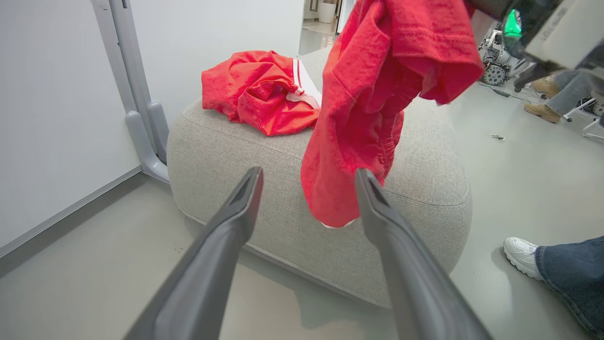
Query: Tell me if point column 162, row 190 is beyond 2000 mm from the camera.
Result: no
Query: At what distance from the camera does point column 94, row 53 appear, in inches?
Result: 18 in
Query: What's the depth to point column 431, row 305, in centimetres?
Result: 5 cm
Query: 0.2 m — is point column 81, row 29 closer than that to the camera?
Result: no
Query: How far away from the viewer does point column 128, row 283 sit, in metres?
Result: 0.47 m
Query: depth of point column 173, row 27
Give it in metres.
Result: 0.61 m
